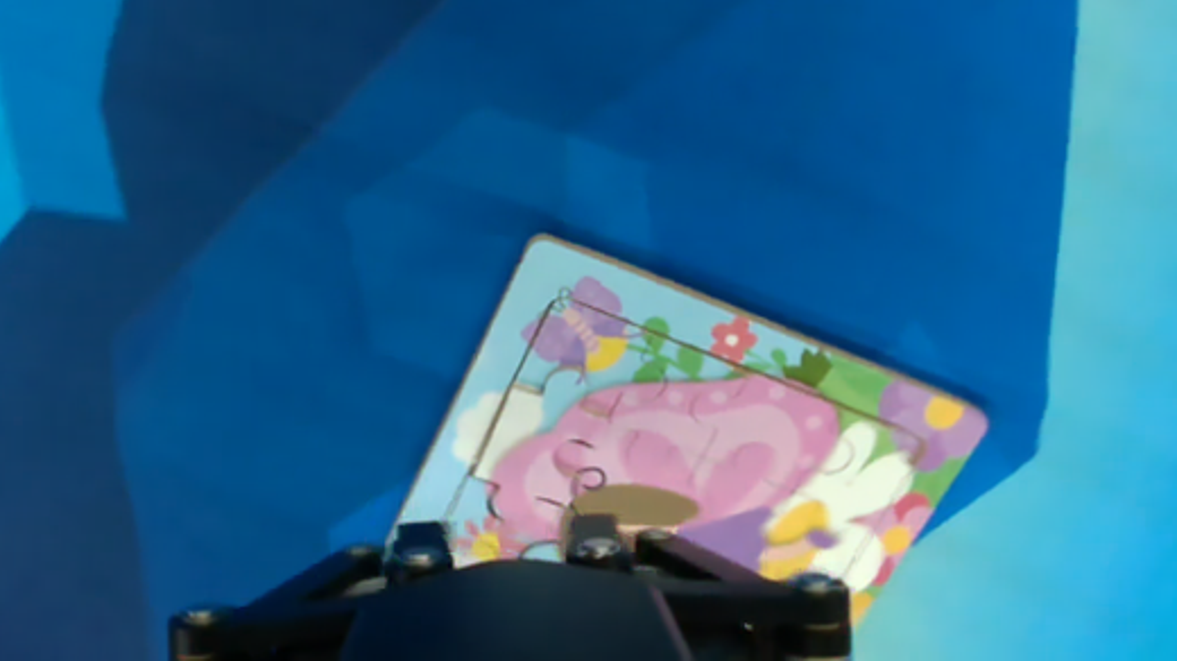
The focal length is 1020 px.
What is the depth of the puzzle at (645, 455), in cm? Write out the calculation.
True size ~ 14.9 cm
Edge pixels: (464, 382), (900, 558)
Size in pixels = sqrt((900 - 464)**2 + (558 - 382)**2) = 470 px
Distance from the camera = focal length * true size / size in pixels = 1020 * 14.9 / 470 = 32.3 cm
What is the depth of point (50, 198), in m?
0.267
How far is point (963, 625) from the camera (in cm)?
33.6
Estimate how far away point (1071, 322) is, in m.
0.297
